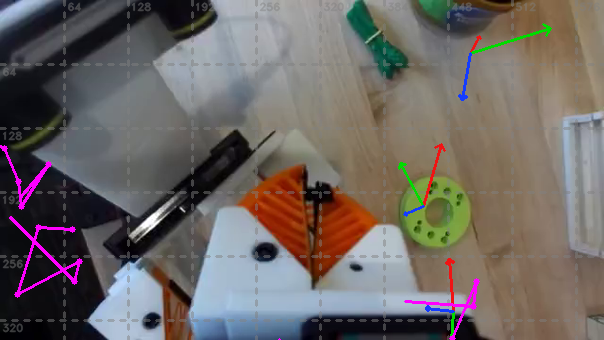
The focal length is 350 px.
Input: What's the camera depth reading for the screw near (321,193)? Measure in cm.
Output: 18.6 cm
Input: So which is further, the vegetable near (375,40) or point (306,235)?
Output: The vegetable near (375,40)
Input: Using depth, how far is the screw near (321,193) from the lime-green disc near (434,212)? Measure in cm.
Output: 30.3 cm
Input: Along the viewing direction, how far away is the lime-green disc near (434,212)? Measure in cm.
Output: 44.1 cm
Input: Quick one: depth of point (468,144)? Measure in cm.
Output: 45.2 cm
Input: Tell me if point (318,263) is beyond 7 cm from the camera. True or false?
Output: True
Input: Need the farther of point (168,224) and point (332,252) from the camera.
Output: Point (168,224)
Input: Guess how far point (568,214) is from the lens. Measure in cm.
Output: 47.6 cm
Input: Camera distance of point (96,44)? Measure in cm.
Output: 11.2 cm
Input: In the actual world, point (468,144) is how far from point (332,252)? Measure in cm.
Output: 35.9 cm
